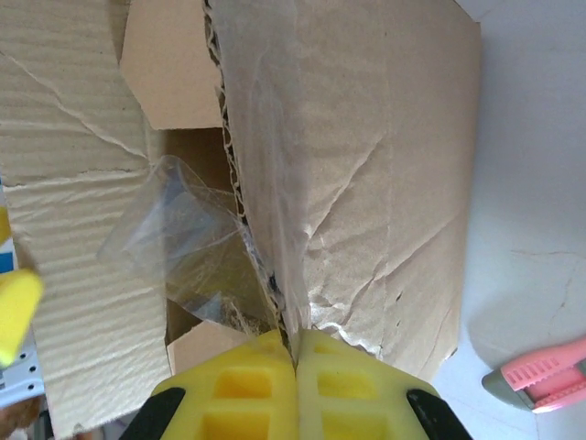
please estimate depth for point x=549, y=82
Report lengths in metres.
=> 0.22 m.
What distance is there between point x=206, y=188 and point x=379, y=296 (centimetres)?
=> Around 13 cm.
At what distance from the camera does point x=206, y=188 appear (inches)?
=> The depth is 9 in.
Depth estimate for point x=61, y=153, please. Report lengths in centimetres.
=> I'd estimate 17 cm.
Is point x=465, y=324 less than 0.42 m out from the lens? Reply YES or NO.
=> YES
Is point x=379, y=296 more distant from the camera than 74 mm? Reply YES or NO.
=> YES
